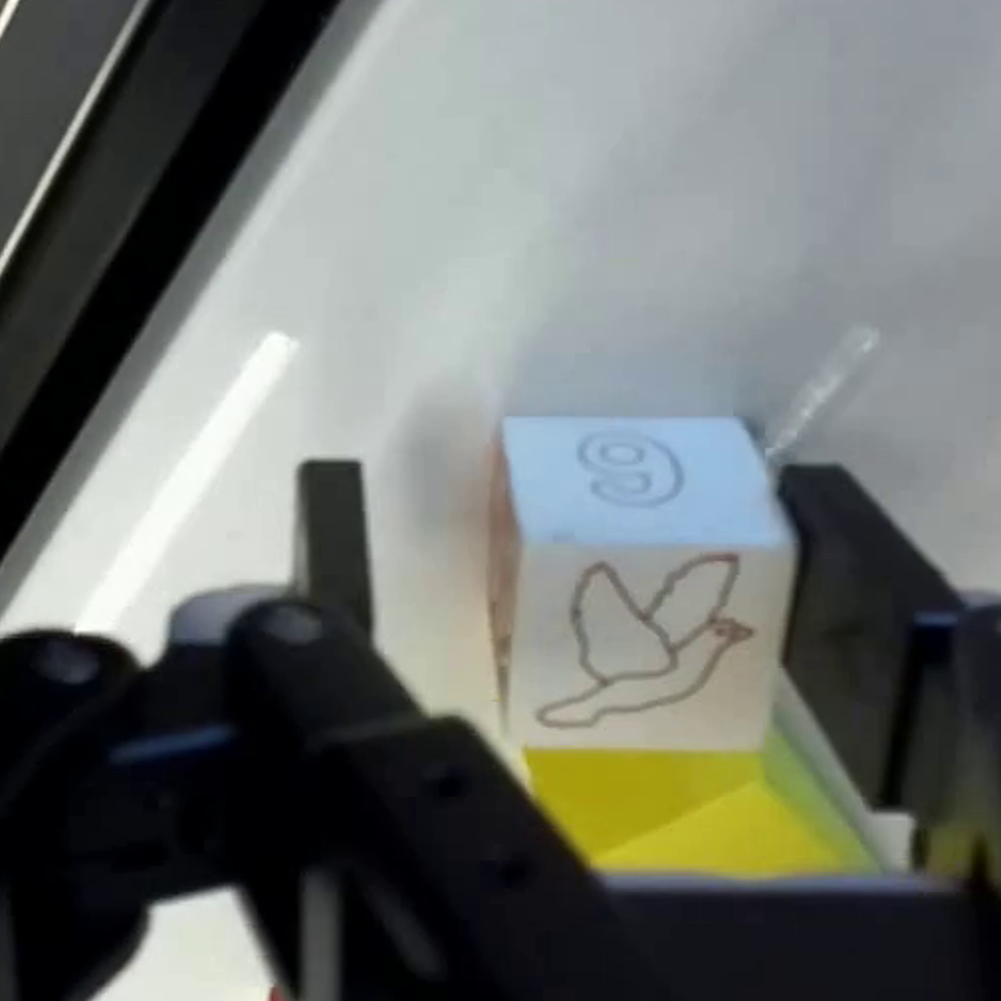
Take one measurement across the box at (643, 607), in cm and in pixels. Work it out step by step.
Physical size: about 3.9 cm
Edge pixels: (643, 419), (643, 748)
Size in the image = 748 - 419 = 329 px
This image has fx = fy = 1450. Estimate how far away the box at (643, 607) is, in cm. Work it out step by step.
Distance from the camera = focal length * physical size / size in the image = 1450 * 3.9 / 329 = 17.2 cm
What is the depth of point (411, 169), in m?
0.17
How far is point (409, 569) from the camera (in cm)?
19.4
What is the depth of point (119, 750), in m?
0.11
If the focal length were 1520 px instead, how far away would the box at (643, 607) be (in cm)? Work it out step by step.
Distance from the camera = focal length * physical size / size in the image = 1520 * 3.9 / 329 = 18.0 cm
